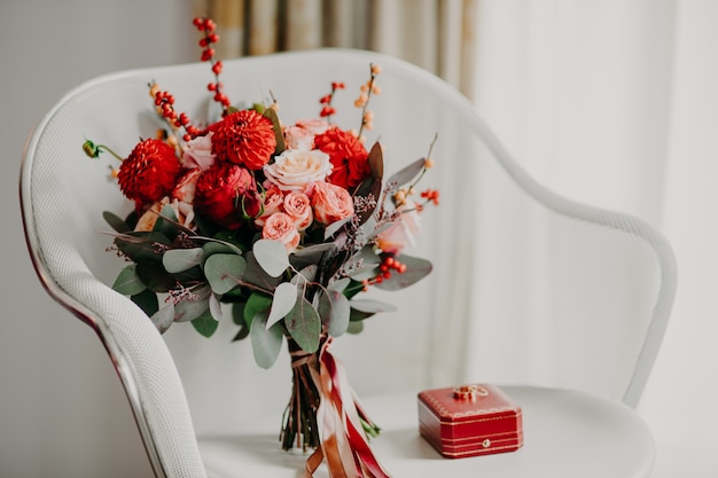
Side to side, the width of the red dahlia seen at (x=148, y=172) is about 0.06 m.
Of the green eucalyptus leaf seen at (x=265, y=341) and the berry sprig seen at (x=213, y=62), the lower depth value goes to the green eucalyptus leaf.
Taking depth into account, the box lid seen at (x=468, y=402) and the green eucalyptus leaf seen at (x=265, y=341) are 0.21 m apart.
From the lens, the red jewelry box is about 1.21 m away.
Measured across, the green eucalyptus leaf seen at (x=265, y=341) comes to 0.03 m.
Looking through the camera, the box lid is about 1.23 m away.
The red dahlia seen at (x=148, y=172) has a depth from the camera of 1.20 m.
Judging from the image, the red jewelry box is about 0.10 m long.
